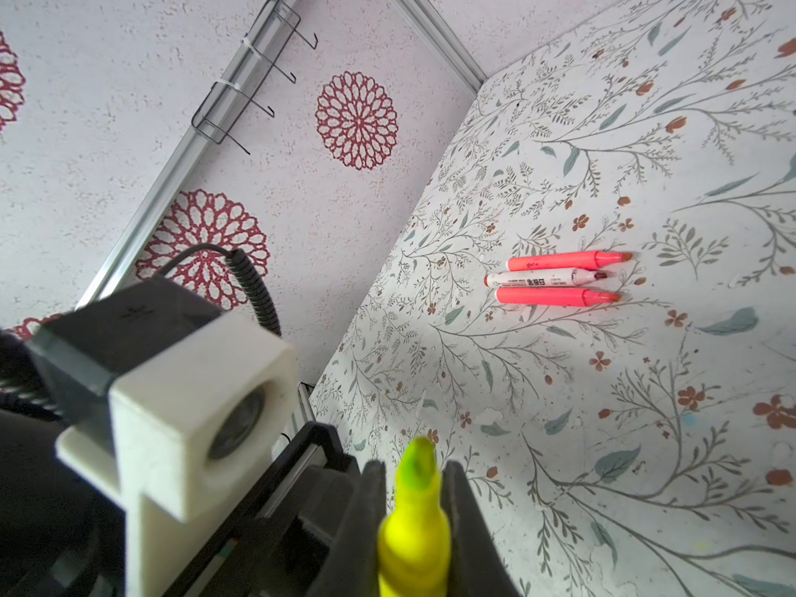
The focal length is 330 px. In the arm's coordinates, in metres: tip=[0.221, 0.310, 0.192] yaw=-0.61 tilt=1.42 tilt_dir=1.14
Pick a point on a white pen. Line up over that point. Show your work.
White pen: pixel (535, 279)
Spot straight below the gripper: (411, 480)
Error right in the image: about 0.005 m
Error up in the image: about 0.207 m
Image right, in the arm's axes = (cos(yaw), sin(yaw)) = (cos(-0.61), sin(-0.61)) = (0.820, -0.573)
Image up, in the arm's axes = (-sin(yaw), cos(yaw)) = (0.573, 0.820)
Move = error right * image right + error up * image up = 0.005 * (0.820, -0.573) + 0.207 * (0.573, 0.820) = (0.123, 0.167) m
Target = tip + move = (0.221, 0.310) + (0.123, 0.167) = (0.344, 0.477) m
Distance to move = sqrt(0.123^2 + 0.167^2) = 0.207 m
Lined up to begin with (within 0.02 m)? 0.207 >= 0.02, so no
